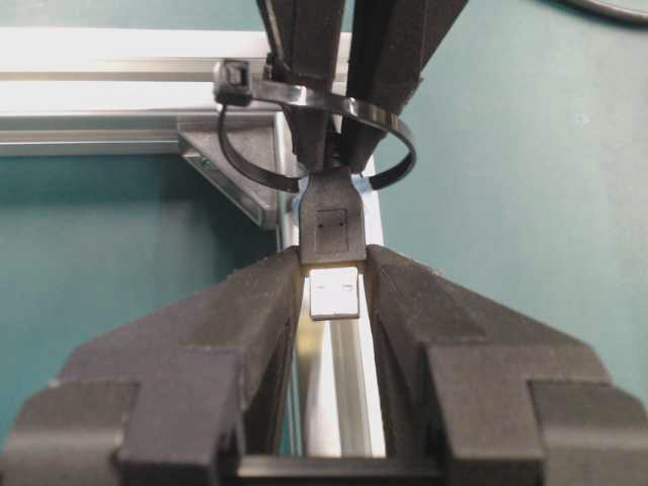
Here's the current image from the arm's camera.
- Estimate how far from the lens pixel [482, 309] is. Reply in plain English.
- About 111 mm.
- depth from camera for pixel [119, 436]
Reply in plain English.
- Close to 76 mm.
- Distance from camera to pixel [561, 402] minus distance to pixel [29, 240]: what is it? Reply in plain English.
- Approximately -120 mm.
